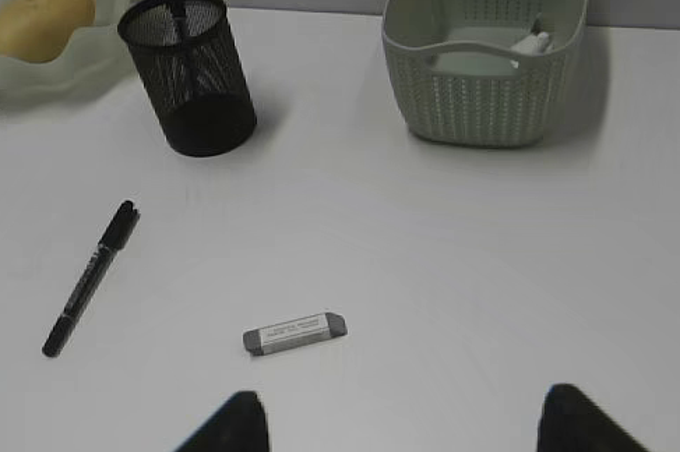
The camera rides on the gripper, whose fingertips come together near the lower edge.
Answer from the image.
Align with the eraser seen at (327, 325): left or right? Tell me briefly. Left.
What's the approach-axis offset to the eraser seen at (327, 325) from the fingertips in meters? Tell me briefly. 0.290 m more.
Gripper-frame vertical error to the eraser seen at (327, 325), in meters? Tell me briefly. Move 0.122 m down.
